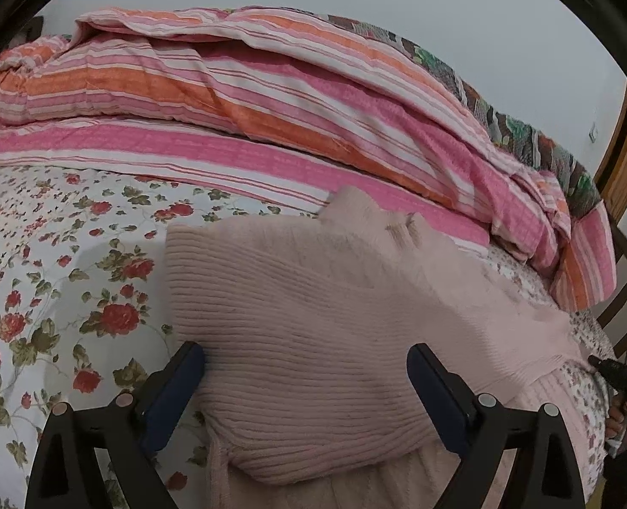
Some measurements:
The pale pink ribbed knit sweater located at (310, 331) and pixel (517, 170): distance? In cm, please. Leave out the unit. 51.3
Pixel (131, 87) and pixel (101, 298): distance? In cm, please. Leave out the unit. 27.9
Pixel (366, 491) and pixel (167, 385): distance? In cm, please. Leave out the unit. 9.5
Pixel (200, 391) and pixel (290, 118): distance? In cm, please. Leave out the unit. 28.8
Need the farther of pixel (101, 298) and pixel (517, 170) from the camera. pixel (517, 170)
